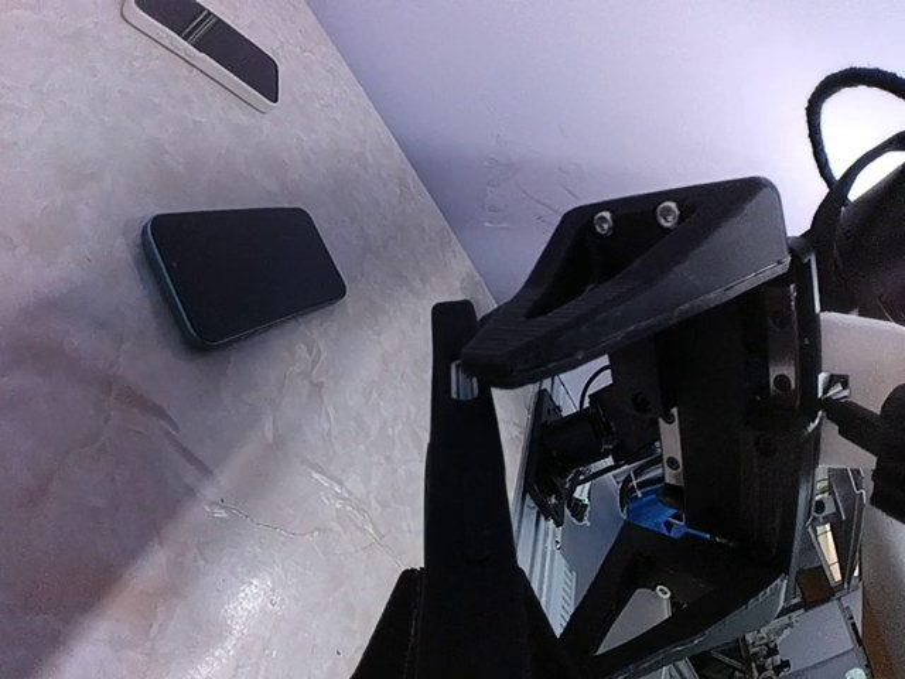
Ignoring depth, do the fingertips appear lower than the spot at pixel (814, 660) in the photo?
No
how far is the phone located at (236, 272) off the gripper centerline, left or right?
Left by 115 millimeters
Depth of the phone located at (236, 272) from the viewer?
245 millimeters
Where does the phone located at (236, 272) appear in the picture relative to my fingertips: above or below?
Above
